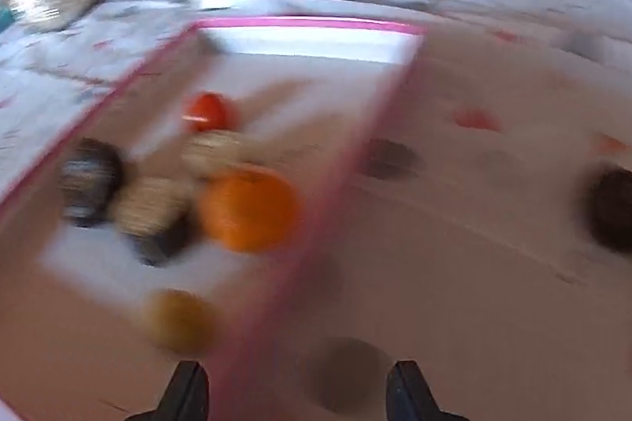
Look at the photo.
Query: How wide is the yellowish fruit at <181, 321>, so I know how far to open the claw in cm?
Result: That'd be about 3.0cm.
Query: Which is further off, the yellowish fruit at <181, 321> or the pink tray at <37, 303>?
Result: The more distant is the pink tray.
